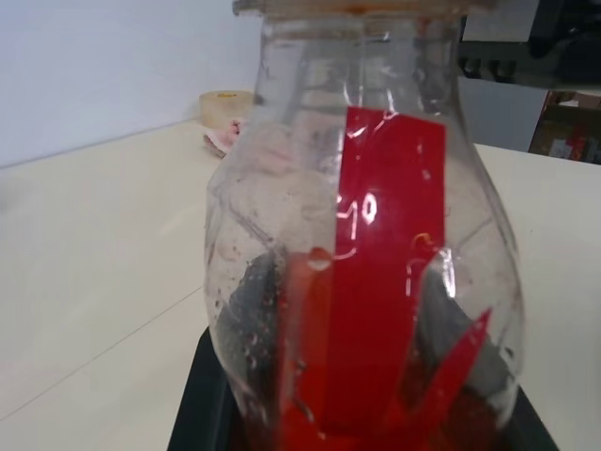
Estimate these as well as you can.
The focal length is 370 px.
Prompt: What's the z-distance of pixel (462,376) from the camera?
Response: ~2.5 inches

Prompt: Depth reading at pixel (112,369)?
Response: ~8.8 inches

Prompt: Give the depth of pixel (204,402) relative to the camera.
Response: ~2.4 inches

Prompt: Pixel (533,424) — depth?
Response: ~2.7 inches

